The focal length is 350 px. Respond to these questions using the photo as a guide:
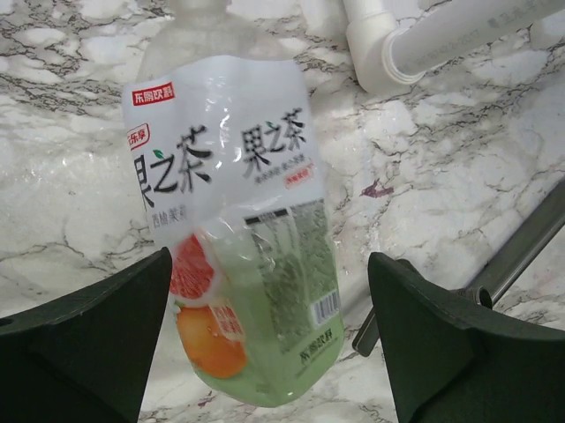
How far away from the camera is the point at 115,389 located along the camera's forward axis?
0.327ft

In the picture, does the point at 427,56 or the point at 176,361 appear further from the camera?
the point at 176,361

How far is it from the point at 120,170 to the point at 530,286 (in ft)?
1.182

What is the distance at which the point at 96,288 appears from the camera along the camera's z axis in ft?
0.331

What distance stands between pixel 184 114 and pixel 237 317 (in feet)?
0.321

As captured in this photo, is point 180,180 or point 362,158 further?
point 362,158

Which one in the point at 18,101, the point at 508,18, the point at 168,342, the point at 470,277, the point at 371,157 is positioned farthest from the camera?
the point at 470,277

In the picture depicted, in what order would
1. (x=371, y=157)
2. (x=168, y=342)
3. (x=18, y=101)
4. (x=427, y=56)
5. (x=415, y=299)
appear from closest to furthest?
(x=415, y=299) → (x=427, y=56) → (x=18, y=101) → (x=168, y=342) → (x=371, y=157)

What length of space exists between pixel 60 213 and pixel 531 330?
9.66 inches

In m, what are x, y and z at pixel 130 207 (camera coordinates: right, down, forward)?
(-0.103, -0.005, 0.228)

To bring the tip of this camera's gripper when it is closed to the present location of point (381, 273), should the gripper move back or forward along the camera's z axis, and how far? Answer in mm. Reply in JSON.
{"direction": "back", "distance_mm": 21}

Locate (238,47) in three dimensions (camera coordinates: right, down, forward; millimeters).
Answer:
(-32, -114, 233)

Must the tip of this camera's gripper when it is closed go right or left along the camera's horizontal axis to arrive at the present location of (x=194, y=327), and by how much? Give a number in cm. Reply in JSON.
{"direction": "left", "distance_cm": 3.7}

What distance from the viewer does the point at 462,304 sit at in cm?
8.9

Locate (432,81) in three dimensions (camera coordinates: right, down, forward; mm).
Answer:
(115, -106, 270)

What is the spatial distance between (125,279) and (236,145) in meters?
0.082

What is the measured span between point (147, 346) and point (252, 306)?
5.0 cm

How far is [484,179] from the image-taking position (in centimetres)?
29.2

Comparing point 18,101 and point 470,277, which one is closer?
point 18,101

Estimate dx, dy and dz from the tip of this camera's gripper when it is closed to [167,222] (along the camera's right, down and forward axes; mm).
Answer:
(-49, -16, 15)

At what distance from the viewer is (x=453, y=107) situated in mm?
277

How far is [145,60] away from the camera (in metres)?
0.220

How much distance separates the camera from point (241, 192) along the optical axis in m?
0.164

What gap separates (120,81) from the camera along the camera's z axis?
0.716ft

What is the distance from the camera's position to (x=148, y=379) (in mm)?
244

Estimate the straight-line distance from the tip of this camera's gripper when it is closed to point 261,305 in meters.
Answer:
0.026

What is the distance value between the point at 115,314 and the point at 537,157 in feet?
1.144
